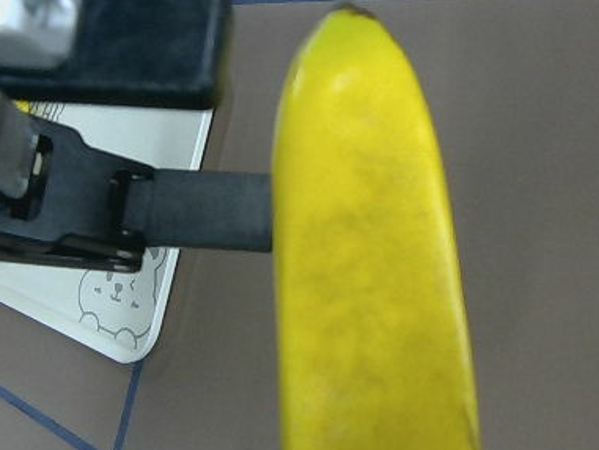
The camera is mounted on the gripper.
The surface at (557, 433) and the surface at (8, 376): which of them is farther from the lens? surface at (8, 376)
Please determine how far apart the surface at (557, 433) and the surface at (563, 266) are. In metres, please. 0.088
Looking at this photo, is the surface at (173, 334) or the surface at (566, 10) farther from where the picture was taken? surface at (173, 334)
